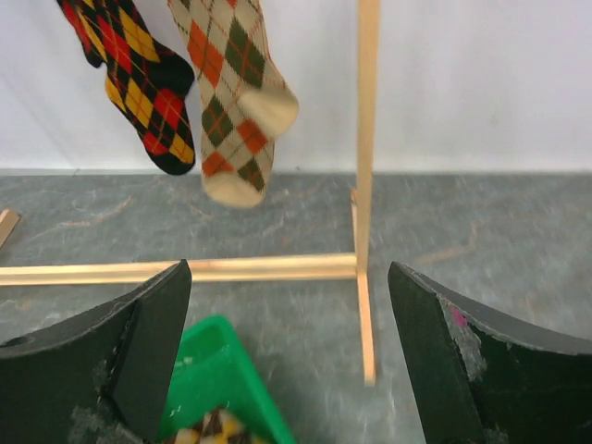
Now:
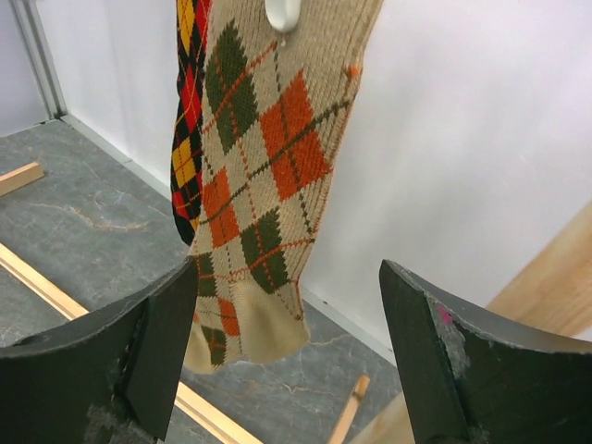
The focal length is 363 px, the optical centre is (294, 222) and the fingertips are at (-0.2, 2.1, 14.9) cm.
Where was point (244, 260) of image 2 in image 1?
[236, 74]
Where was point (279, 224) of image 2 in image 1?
[241, 24]
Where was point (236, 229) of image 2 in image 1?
[220, 57]
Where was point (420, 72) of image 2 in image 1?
out of view
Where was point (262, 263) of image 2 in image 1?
[246, 63]
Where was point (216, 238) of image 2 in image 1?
[212, 77]
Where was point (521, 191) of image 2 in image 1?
out of view
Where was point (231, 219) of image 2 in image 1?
[214, 52]
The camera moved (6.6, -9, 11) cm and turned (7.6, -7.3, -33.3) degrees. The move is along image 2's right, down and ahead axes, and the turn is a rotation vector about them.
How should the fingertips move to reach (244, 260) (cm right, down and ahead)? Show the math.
Match in image 1: (236, 74)
Lens distortion: small
With the camera's turn undone = (236, 74) rotated by (-7.6, 7.3, 33.3) degrees = (355, 131)
Parallax in y = 131 - 260 = -129 px
Pixels from centre = 131 - 222 = -91 px
Depth = (focal length * move down - pixels from centre * move ahead) / parallax = (363 * (-9) - (-91) * 11) / (-129) = (-3267 - (-1001)) / (-129) = -2266 / (-129) = 17.6 cm
Right of the camera = (x - centre x) * depth / focal length = (244 - 294) * 17.6 / 363 = -2.4 cm
Down from the camera = (y - centre y) * depth / focal length = (260 - 222) * 17.6 / 363 = 1.8 cm
Offset = (right, down, depth) - fingertips = (-2.4, 1.8, 17.6) - (-0.2, 2.1, 14.9) = (-2.2, -0.3, 2.7) cm
If I closed now, would that point be between the fingertips? no
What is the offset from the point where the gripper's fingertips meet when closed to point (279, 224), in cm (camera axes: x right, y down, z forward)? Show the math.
Match in image 1: (241, 24)
Lens distortion: small
With the camera's turn undone = (241, 24) rotated by (-7.6, 7.3, 33.3) degrees = (385, 95)
Parallax in y = 95 - 224 = -129 px
Pixels from centre = 95 - 222 = -127 px
Depth = (focal length * move down - pixels from centre * move ahead) / parallax = (363 * (-9) - (-127) * 11) / (-129) = (-3267 - (-1397)) / (-129) = -1870 / (-129) = 14.5 cm
Right of the camera = (x - centre x) * depth / focal length = (279 - 294) * 14.5 / 363 = -0.6 cm
Down from the camera = (y - centre y) * depth / focal length = (224 - 222) * 14.5 / 363 = 0.1 cm
Offset = (right, down, depth) - fingertips = (-0.6, 0.1, 14.5) - (-0.2, 2.1, 14.9) = (-0.4, -2.0, -0.4) cm
If I closed now, would that point be between the fingertips? maybe
